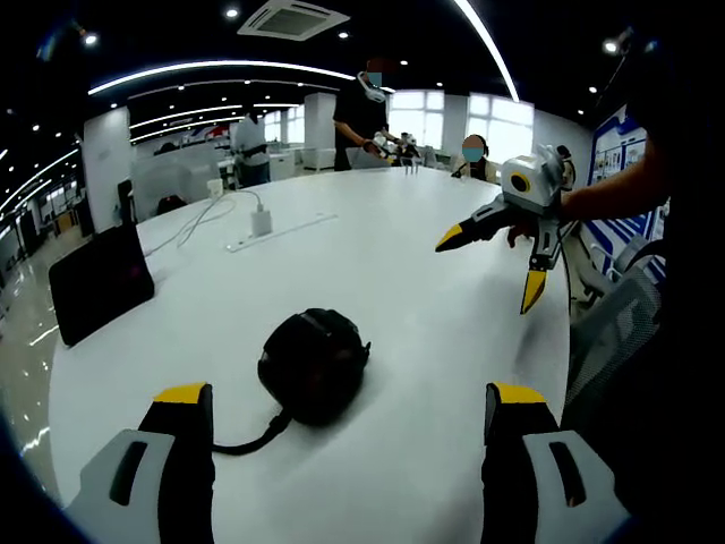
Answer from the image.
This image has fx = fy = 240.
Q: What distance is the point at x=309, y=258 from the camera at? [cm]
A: Approx. 42.5 centimeters
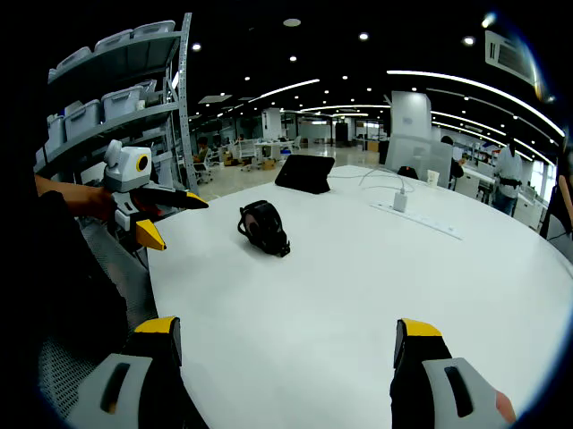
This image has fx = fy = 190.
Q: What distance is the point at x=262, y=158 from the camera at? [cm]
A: Approx. 465.4 centimeters
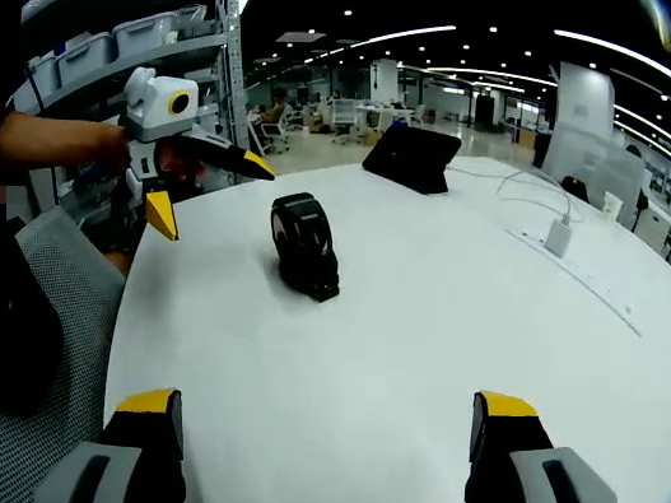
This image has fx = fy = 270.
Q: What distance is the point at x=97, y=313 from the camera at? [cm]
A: Approx. 22.5 centimeters
